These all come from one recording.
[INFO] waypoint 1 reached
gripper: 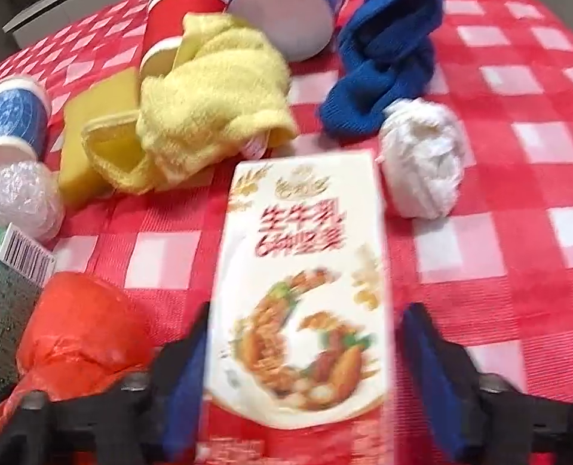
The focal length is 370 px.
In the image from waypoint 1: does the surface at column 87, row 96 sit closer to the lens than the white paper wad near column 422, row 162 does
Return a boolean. false
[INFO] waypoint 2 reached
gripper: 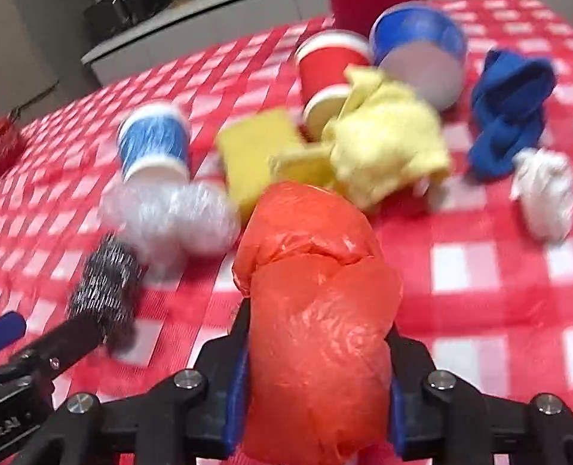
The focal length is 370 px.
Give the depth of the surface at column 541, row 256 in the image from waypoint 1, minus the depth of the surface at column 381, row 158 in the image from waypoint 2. -3 in
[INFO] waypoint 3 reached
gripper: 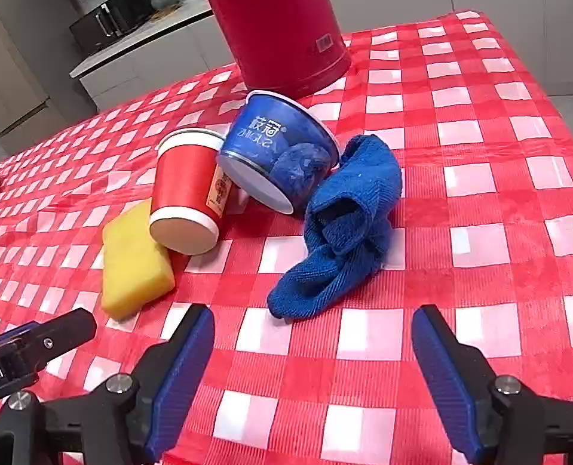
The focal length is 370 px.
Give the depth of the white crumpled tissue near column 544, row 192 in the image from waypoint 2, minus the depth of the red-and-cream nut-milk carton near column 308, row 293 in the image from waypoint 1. 2 in
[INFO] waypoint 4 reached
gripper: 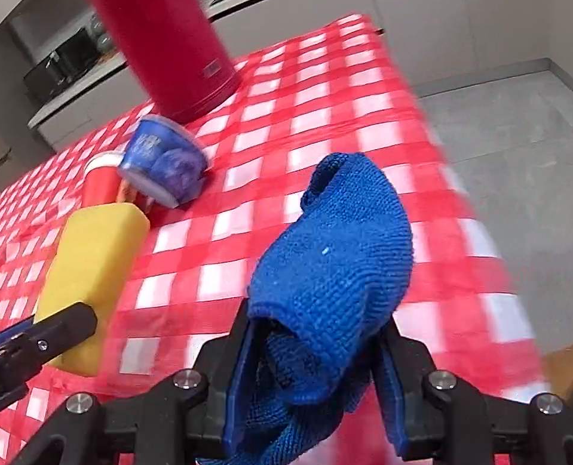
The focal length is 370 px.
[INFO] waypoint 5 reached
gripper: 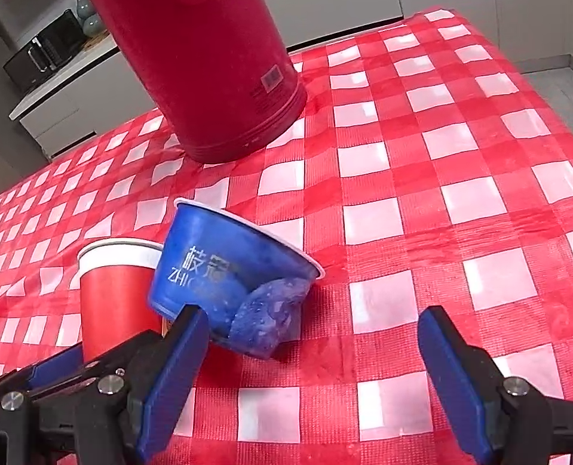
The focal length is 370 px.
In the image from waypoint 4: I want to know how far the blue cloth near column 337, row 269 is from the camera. 3 in
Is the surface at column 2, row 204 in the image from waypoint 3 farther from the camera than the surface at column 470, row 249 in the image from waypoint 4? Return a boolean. true
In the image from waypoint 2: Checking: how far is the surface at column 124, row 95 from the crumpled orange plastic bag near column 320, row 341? 25 in
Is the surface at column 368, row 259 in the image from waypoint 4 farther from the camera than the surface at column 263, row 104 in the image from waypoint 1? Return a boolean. false
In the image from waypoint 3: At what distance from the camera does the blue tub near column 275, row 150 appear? 9 in
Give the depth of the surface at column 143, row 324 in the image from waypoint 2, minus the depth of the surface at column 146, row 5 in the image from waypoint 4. -5 in
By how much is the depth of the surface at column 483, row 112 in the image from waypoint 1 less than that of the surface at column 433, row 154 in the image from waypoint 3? 4 in
